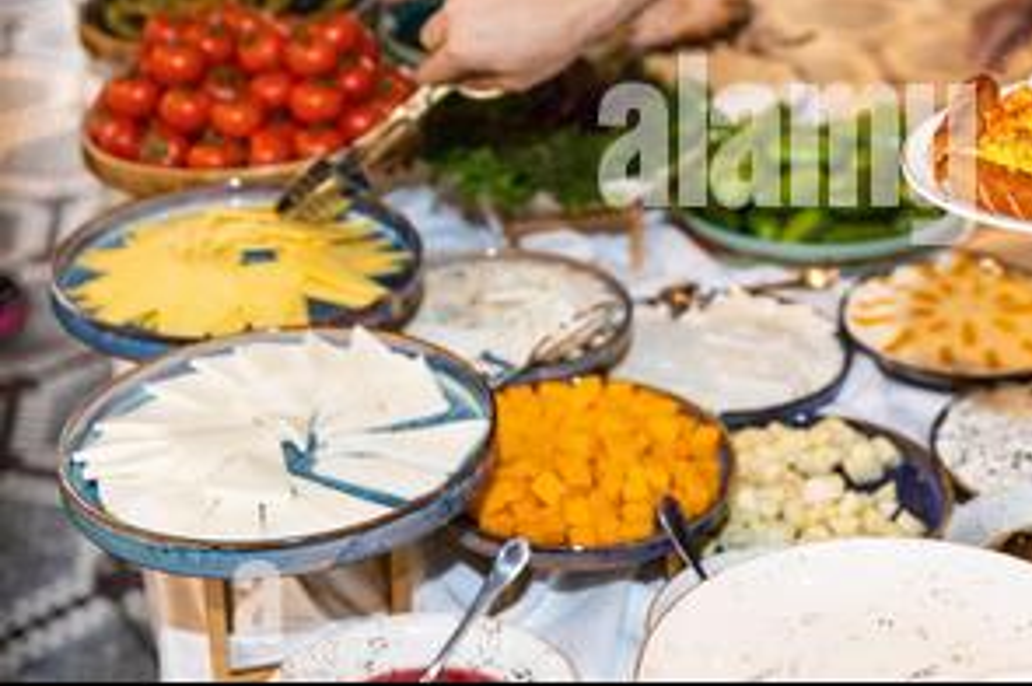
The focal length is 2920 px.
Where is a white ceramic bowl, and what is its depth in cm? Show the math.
Location: (421, 645)
Opposite edges: (295, 652), (564, 656)
Size in pixels = √((564 − 295)² + (656 − 652)²) = 269 px
True size ≈ 16.4 cm
Distance = focal length × true size ÷ size in pixels = 2920 × 16.4 ÷ 269 = 178.0 cm
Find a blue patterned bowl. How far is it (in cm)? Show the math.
Location: (278, 551)
Opposite edges: (61, 498), (488, 456)
Size in pixels = √((488 − 61)² + (498 − 456)²) = 429 px
True size ≈ 26.2 cm
Distance = focal length × true size ÷ size in pixels = 2920 × 26.2 ÷ 429 = 178.3 cm
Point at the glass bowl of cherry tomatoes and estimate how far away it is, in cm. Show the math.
Location: (236, 99)
Opposite edges: (82, 134), (393, 64)
Size in pixels = √((393 − 82)² + (134 − 64)²) = 319 px
True size ≈ 27.0 cm
Distance = focal length × true size ÷ size in pixels = 2920 × 27.0 ÷ 319 = 247.1 cm
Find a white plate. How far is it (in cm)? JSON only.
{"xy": [883, 617], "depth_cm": 167.0}
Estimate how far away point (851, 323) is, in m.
2.30
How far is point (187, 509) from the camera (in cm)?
181.2
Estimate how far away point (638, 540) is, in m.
1.89
